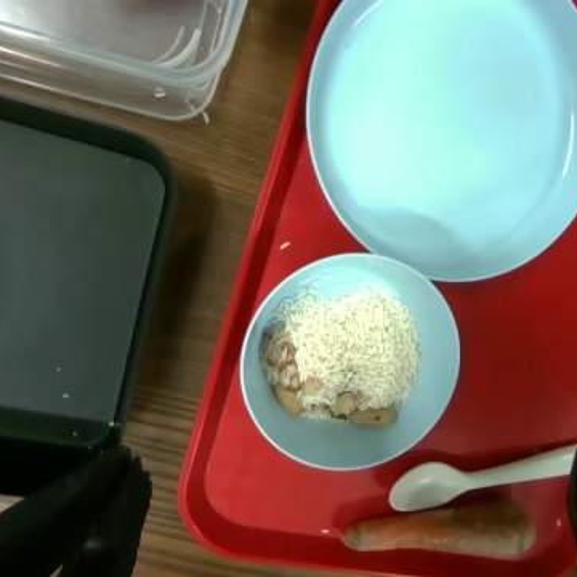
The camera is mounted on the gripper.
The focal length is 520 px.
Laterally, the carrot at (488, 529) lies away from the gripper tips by 9 cm right.
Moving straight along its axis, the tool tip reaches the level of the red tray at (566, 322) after 24 cm.
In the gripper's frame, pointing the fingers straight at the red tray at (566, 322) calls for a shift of 14 cm right and 10 cm down.
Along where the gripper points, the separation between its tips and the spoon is 18 cm.
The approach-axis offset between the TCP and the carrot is 17 cm.
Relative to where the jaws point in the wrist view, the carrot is 22 cm down.
